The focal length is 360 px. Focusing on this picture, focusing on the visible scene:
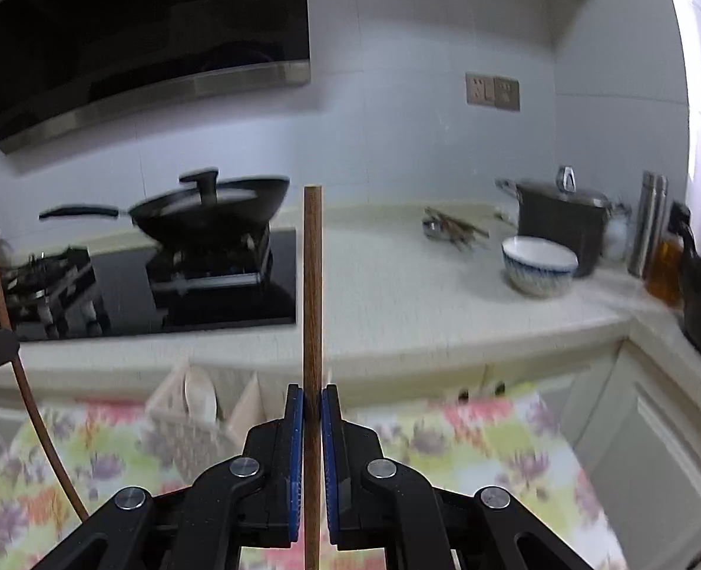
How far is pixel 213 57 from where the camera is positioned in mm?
645

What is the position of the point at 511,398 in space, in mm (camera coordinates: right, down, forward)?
(236, 158, 472)

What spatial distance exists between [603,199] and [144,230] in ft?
2.712

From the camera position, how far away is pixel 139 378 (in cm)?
39.8

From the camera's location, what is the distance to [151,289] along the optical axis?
588 mm

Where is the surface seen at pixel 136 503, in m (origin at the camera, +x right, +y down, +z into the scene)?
(-0.043, 0.045, 0.055)

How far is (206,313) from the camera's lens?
51.0 cm

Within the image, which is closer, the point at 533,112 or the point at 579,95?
the point at 579,95

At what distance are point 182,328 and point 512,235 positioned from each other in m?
0.766

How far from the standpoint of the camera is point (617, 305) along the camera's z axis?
514 mm

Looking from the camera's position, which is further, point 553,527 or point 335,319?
point 335,319

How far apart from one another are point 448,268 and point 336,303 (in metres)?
0.241

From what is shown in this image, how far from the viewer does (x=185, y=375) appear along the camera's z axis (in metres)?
0.319

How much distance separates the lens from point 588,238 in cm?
56.1

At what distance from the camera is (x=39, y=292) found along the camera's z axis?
0.557 meters

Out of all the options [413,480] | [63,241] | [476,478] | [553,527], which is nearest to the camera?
[413,480]

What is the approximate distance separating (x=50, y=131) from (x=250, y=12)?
60.6 cm

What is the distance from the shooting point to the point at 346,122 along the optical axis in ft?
2.851

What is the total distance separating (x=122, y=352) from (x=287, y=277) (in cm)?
30.3

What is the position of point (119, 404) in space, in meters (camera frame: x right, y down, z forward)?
(-0.345, 0.177, 0.446)

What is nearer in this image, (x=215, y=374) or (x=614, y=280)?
(x=215, y=374)

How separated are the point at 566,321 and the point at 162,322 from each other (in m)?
0.604

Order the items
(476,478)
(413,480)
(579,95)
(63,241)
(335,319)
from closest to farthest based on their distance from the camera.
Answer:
1. (413,480)
2. (476,478)
3. (335,319)
4. (579,95)
5. (63,241)
